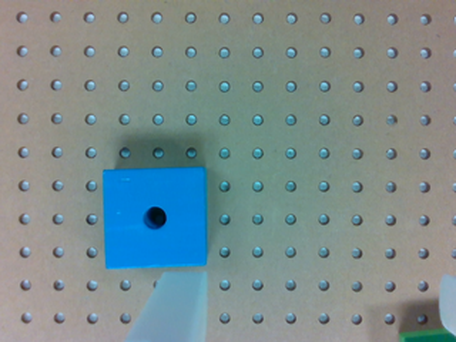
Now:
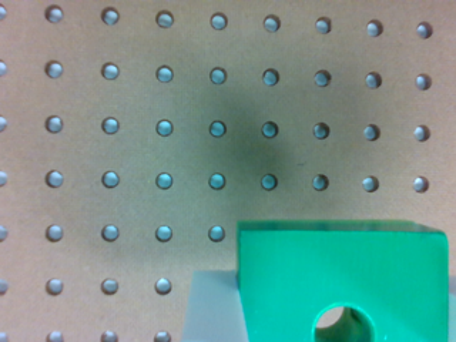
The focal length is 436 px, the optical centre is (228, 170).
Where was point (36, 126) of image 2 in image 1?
[281, 286]
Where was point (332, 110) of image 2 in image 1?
out of view
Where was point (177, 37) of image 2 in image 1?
[364, 232]
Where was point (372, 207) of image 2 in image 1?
out of view
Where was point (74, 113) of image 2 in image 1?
[303, 278]
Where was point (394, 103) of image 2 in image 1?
out of view
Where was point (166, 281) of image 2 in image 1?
out of view
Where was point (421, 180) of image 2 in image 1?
out of view
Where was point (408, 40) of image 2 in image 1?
out of view
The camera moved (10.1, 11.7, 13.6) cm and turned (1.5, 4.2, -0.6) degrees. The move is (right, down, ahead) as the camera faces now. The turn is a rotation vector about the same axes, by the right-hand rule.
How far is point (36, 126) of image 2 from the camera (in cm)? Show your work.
Same point in image 1: (281, 286)
Lens distortion: small
Without the rotation = (281, 286) rotated by (-1.5, -4.2, 0.6) degrees = (248, 298)
Shift in x = 248 - 36 = 212 px
Pixels from centre = 248 - 228 = 20 px
Depth = (focal length · move right - pixels from centre · move ahead) / shift = (436 · 10.1 - 20 · 13.6) / 212 = (4403.6 - 272) / 212 = 4131.6 / 212 = 19.5 cm
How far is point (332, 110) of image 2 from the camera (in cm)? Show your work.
Same point in image 1: out of view, so can't triangulate
Depth by eye ≈ 20.7 cm
